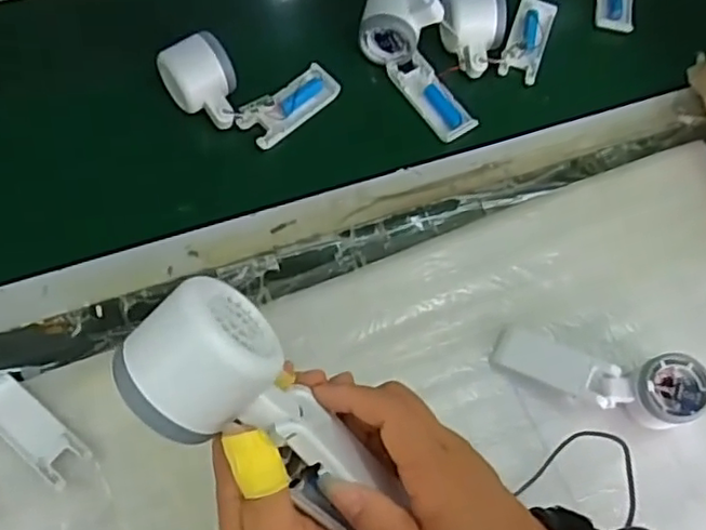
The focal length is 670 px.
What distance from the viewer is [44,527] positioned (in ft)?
1.611

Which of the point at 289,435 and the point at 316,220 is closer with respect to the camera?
the point at 289,435

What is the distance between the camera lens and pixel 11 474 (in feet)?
1.649

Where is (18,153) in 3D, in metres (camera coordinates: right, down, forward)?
(-0.377, -0.122, 0.775)

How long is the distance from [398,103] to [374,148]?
5.3 centimetres

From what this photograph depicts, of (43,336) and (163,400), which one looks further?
(43,336)

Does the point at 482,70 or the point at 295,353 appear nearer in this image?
the point at 295,353

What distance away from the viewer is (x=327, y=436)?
1.032 ft

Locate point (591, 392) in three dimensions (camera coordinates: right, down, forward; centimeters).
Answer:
(20.1, 10.9, 55.4)

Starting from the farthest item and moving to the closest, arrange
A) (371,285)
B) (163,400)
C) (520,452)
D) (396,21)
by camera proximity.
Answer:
(396,21)
(371,285)
(520,452)
(163,400)

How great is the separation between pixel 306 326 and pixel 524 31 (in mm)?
394

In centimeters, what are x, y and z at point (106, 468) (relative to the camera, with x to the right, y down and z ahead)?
(-19.6, 16.4, 51.4)

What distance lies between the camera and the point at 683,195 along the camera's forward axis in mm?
646

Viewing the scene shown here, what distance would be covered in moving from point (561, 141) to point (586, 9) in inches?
6.76

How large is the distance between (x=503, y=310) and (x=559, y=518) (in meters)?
0.289

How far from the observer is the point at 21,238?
30.72 inches

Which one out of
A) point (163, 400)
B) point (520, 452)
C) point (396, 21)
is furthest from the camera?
point (396, 21)

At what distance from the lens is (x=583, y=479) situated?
0.548 m

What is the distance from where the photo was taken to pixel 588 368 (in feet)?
1.839

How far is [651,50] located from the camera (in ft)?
2.407

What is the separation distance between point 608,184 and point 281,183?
1.032ft

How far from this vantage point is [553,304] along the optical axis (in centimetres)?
60.5

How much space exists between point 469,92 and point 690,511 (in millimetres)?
454
